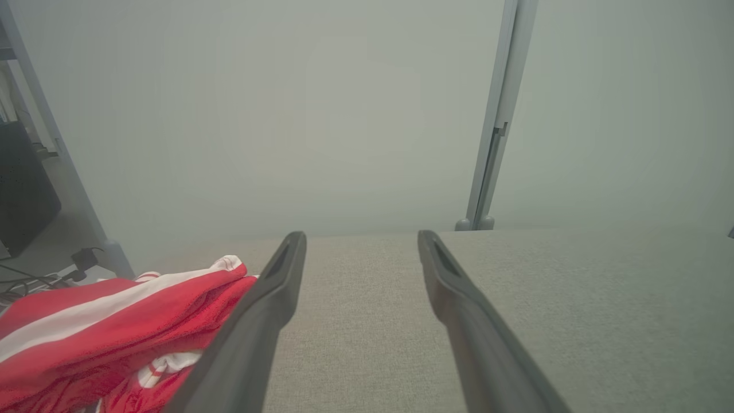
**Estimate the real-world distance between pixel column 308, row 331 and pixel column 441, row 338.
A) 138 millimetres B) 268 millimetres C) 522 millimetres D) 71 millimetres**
A

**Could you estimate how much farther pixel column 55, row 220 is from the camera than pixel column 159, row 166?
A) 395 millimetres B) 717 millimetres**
B

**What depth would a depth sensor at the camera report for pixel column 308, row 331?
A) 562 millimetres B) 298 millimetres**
B

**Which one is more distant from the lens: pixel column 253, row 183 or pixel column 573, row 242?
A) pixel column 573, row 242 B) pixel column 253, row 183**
B

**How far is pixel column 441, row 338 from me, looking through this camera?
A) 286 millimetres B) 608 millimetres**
A

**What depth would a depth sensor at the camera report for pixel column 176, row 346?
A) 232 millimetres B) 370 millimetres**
A

